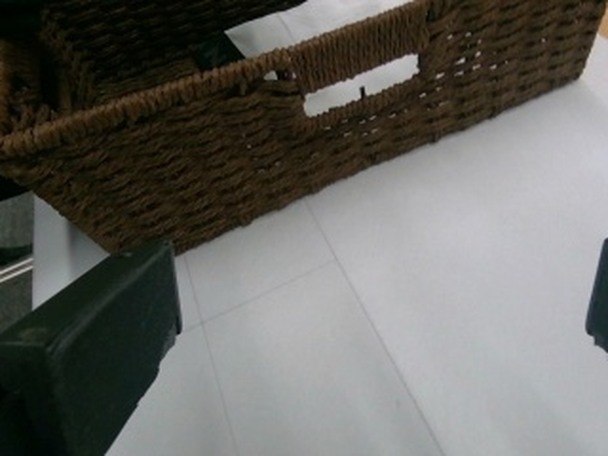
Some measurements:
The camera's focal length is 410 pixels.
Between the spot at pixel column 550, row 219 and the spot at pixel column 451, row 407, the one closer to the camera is the spot at pixel column 451, row 407.
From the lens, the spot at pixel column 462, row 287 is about 23 cm away.
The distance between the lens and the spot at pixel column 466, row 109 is 29 cm.
